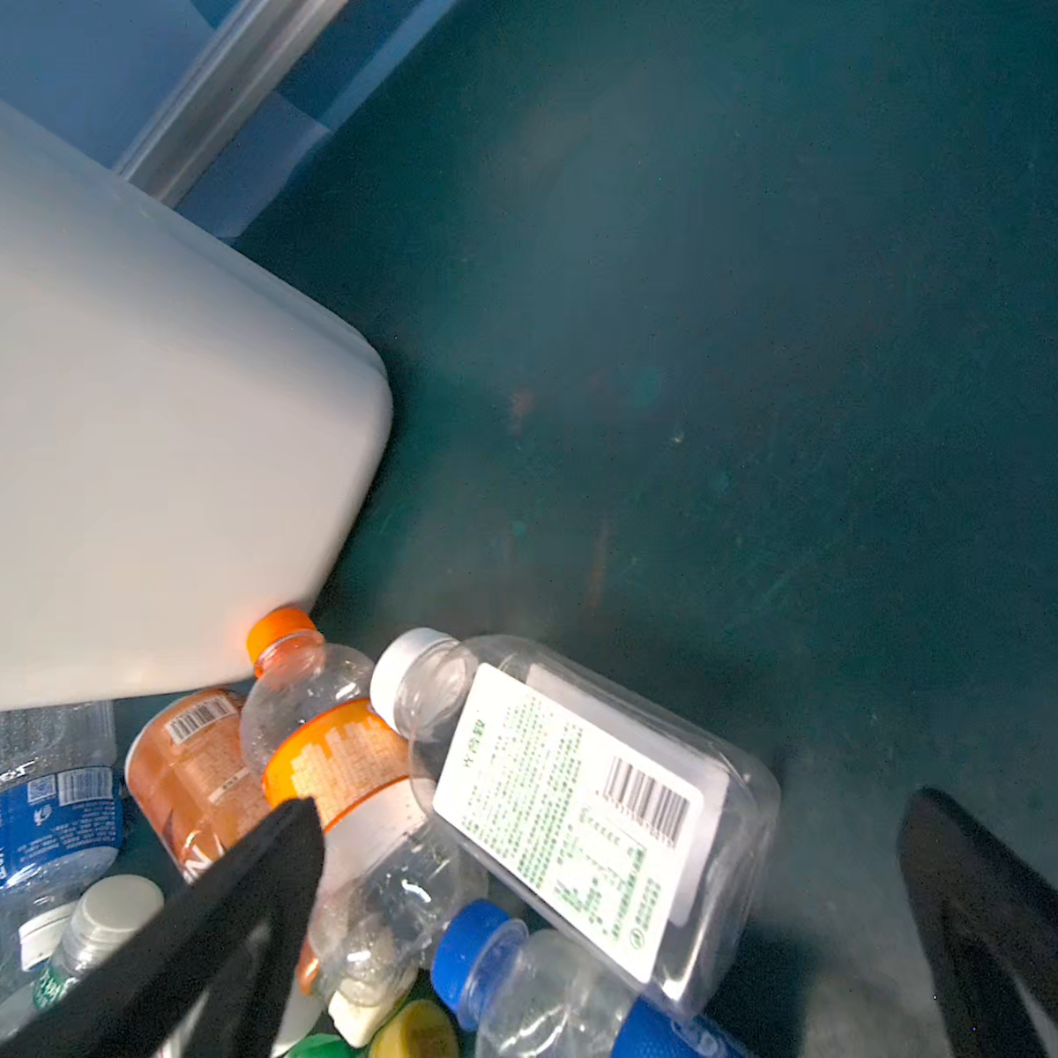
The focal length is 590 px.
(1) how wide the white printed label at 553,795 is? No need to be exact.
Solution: About 53 mm
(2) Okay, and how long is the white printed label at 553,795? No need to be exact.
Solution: About 90 mm
